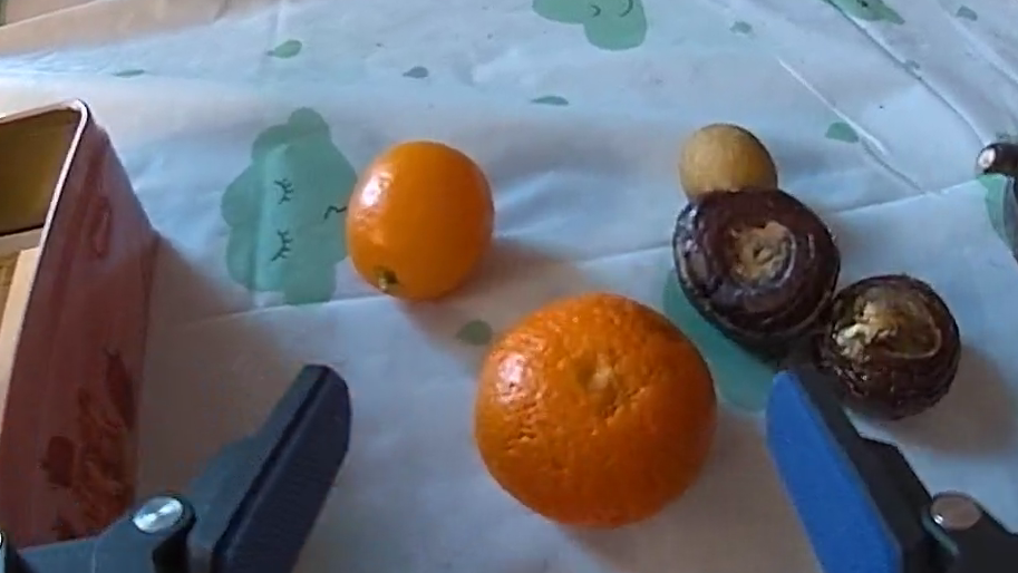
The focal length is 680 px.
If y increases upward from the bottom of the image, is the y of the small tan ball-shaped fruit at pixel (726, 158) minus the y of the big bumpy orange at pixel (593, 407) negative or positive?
positive
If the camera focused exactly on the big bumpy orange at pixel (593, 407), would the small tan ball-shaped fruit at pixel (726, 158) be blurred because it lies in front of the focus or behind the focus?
behind the focus
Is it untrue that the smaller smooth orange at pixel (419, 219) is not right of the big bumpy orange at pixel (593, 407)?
no
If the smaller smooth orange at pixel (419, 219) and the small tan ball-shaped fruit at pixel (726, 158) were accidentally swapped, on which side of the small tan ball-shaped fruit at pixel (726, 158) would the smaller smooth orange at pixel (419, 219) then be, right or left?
right
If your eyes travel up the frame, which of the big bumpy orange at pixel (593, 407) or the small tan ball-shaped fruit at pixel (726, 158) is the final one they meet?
the small tan ball-shaped fruit
